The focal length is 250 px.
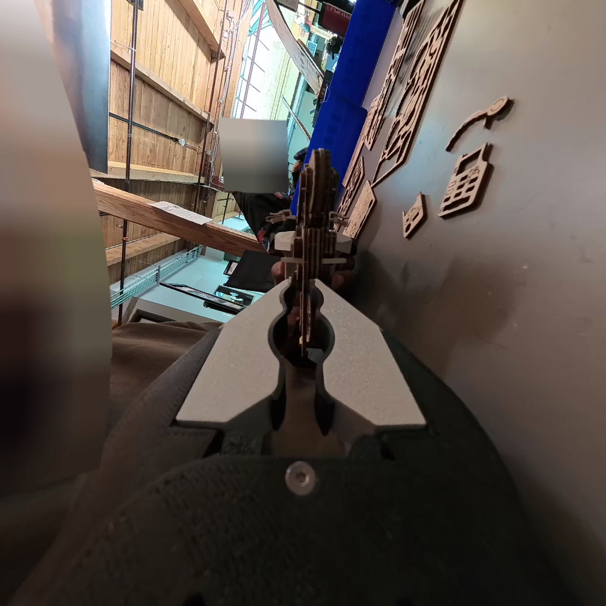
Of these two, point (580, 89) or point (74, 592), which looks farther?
point (580, 89)

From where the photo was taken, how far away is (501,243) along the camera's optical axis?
4.15 inches

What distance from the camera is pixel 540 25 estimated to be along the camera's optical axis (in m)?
0.12

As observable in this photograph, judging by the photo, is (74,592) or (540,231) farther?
(540,231)

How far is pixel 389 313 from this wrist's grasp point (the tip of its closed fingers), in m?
0.07

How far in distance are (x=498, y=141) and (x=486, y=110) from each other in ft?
0.08

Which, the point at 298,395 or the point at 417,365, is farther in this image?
the point at 298,395

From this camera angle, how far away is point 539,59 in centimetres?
11.6

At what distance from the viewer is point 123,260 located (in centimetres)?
362.9

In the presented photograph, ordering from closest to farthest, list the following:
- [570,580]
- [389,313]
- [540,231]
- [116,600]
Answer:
1. [116,600]
2. [570,580]
3. [540,231]
4. [389,313]

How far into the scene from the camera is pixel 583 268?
0.07 metres

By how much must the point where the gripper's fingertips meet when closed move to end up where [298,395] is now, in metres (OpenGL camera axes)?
(-0.005, -0.114, -0.121)

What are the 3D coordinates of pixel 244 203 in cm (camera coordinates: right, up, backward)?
(-31.6, 53.3, -136.4)

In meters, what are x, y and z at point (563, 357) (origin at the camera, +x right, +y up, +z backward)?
(0.074, -0.015, -0.072)

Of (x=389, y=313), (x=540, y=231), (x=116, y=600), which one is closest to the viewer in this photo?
(x=116, y=600)

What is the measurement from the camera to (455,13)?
22.7 cm

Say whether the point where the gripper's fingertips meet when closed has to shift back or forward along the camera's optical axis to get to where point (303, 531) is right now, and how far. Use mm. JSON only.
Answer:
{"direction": "back", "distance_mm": 109}

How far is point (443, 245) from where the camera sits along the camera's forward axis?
5.69 inches

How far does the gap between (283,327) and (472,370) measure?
3.03 inches

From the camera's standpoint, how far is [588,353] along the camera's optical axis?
2.65 inches

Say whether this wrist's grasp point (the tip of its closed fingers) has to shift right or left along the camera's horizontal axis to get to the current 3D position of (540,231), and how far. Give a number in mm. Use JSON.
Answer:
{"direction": "right", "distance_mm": 84}

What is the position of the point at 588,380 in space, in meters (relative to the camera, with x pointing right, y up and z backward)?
(0.074, -0.020, -0.065)

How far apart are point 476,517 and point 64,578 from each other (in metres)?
0.07

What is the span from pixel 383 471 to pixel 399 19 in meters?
0.83

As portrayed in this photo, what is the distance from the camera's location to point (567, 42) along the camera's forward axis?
104mm

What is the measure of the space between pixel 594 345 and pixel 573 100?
93 millimetres

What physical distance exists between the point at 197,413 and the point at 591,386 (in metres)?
0.10
